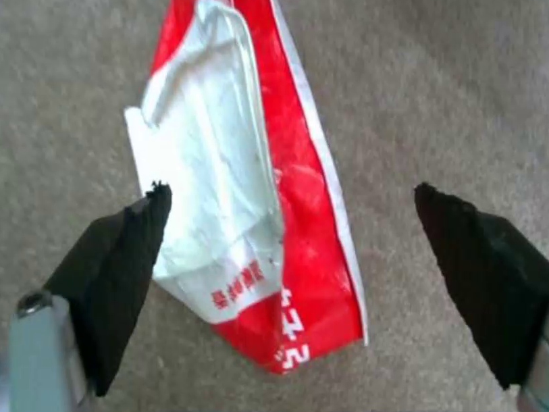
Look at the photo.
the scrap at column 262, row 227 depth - 14.8 cm
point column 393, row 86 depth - 21.6 cm
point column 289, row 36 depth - 18.0 cm
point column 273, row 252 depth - 15.0 cm
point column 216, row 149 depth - 14.7 cm
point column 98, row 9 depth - 16.8 cm
